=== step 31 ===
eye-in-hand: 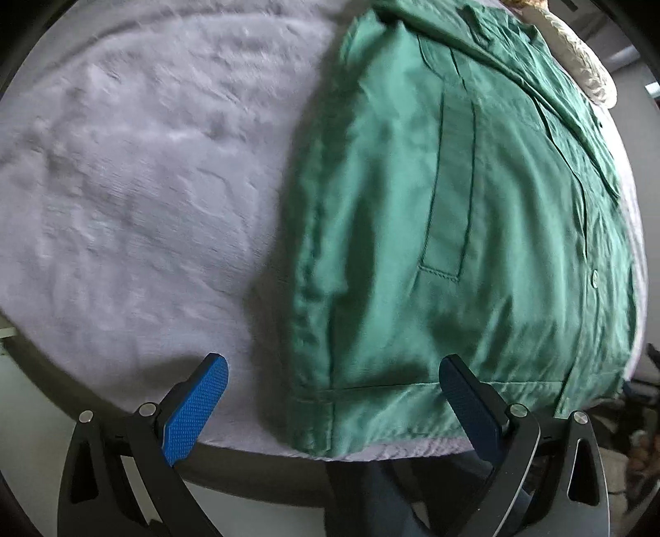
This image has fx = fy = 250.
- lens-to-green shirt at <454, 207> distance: 12.2 centimeters.
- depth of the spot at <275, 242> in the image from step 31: 11.8 centimeters.
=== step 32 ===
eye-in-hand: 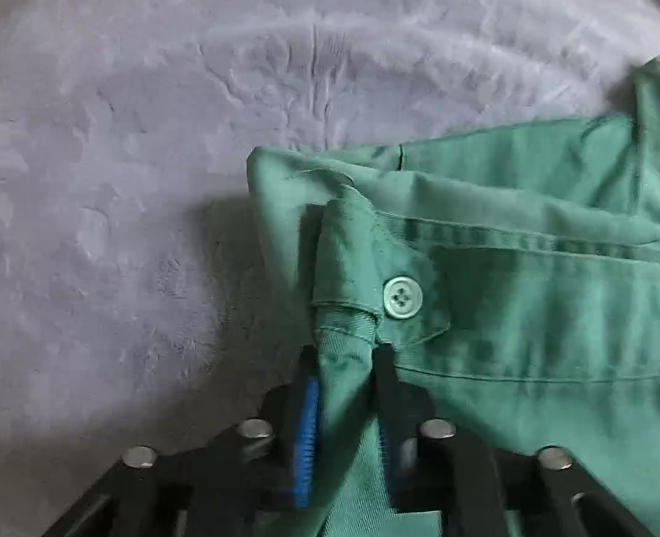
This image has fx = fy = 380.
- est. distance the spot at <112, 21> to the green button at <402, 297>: 26.3 centimeters.
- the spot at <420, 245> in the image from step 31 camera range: 11.5 centimeters.
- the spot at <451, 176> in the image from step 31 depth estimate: 12.5 centimeters.
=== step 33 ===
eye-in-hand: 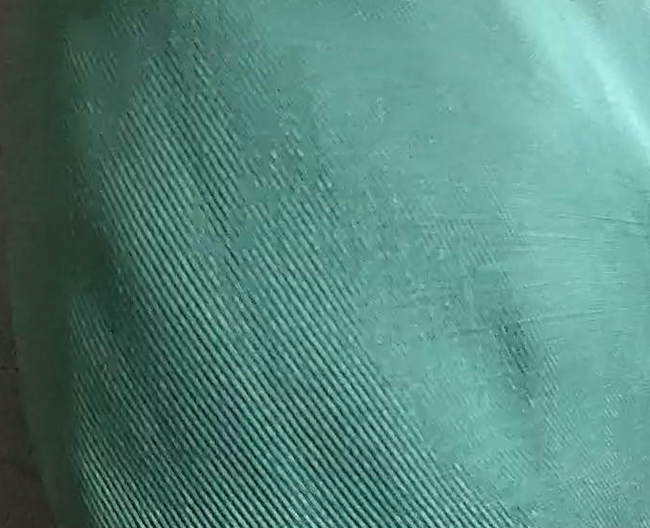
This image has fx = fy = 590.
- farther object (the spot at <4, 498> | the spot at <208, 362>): The spot at <4, 498>.
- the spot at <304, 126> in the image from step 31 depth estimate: 12.3 centimeters.
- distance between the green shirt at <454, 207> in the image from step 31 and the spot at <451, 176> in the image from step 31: 2.0 centimeters.
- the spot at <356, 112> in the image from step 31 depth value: 11.1 centimeters.
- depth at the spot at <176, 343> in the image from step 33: 5.5 centimeters.
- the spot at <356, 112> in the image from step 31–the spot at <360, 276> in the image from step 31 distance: 8.6 centimeters.
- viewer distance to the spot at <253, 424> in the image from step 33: 5.5 centimeters.
